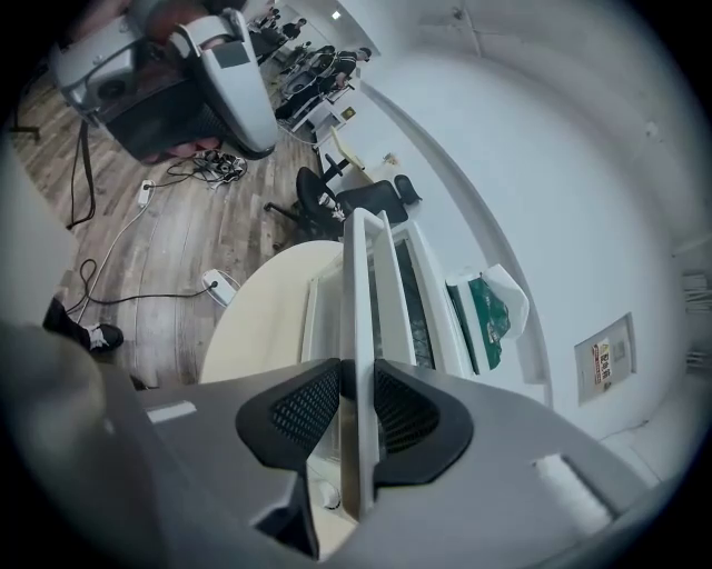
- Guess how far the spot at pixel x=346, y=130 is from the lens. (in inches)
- 84.5 inches
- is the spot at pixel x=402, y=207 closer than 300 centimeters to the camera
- yes
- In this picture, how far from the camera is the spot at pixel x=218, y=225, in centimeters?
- 88.6 centimeters
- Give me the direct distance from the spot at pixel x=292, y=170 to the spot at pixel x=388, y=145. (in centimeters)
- 119.0 centimeters
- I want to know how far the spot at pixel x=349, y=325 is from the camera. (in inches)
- 4.6 inches
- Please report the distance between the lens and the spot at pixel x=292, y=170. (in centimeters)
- 176.1 centimeters
